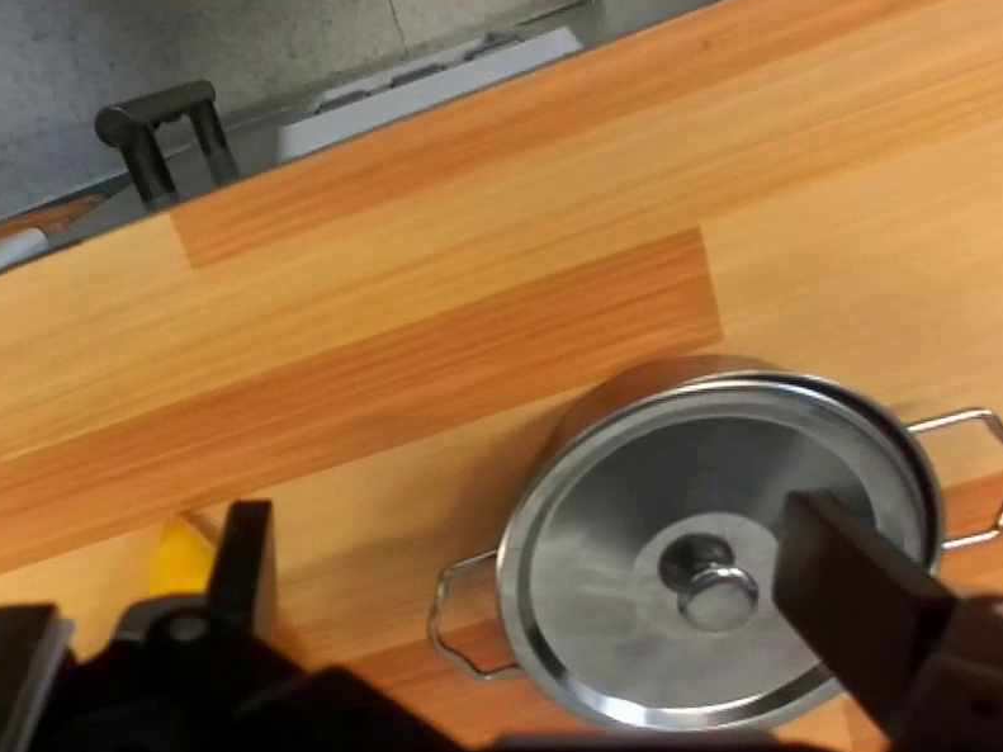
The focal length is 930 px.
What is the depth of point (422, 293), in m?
0.228
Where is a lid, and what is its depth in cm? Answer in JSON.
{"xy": [652, 637], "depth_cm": 22.6}
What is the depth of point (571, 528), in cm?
22.1
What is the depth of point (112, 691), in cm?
10.6
